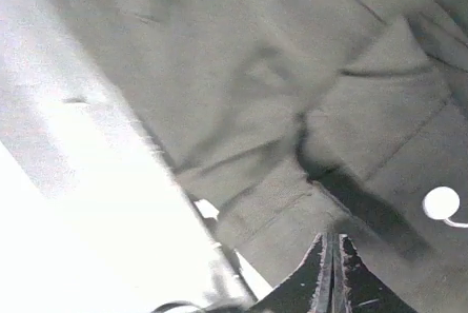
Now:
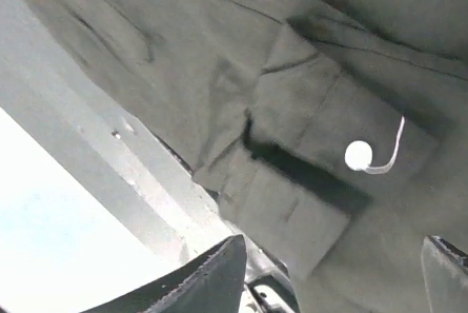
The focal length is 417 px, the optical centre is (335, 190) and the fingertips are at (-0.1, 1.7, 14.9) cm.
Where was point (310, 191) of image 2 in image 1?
[366, 232]
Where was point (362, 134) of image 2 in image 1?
[454, 179]
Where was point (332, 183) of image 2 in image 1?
[393, 228]
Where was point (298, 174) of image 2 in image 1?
[356, 210]
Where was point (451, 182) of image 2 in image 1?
out of view
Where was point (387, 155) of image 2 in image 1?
out of view
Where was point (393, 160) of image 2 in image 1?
out of view
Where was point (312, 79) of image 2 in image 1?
[415, 98]
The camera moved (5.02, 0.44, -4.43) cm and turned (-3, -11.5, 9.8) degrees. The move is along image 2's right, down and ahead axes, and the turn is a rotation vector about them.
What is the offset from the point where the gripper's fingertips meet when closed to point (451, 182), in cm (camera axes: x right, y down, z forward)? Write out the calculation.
In image 1: out of view, so can't triangulate
Estimated depth ≈ 20.3 cm
Right of the camera = (x − centre x) × depth ÷ focal length = (451 − 335) × 20.3 ÷ 417 = 5.6 cm
Down from the camera = (y − centre y) × depth ÷ focal length = (182 − 190) × 20.3 ÷ 417 = -0.4 cm
From the fingertips = (right, down, depth) − fingertips = (5.6, -0.4, 20.3) − (-0.1, 1.7, 14.9) = (5.7, -2.1, 5.4) cm
Would closing now pinch that exact spot? no
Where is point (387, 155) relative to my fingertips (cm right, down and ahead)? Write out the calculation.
In image 1: out of view, so can't triangulate
Estimated depth ≈ 18.6 cm
Right of the camera = (x − centre x) × depth ÷ focal length = (387 − 335) × 18.6 ÷ 417 = 2.3 cm
Down from the camera = (y − centre y) × depth ÷ focal length = (155 − 190) × 18.6 ÷ 417 = -1.6 cm
From the fingertips = (right, down, depth) − fingertips = (2.3, -1.6, 18.6) − (-0.1, 1.7, 14.9) = (2.4, -3.3, 3.7) cm
Would closing now pinch that exact spot? no
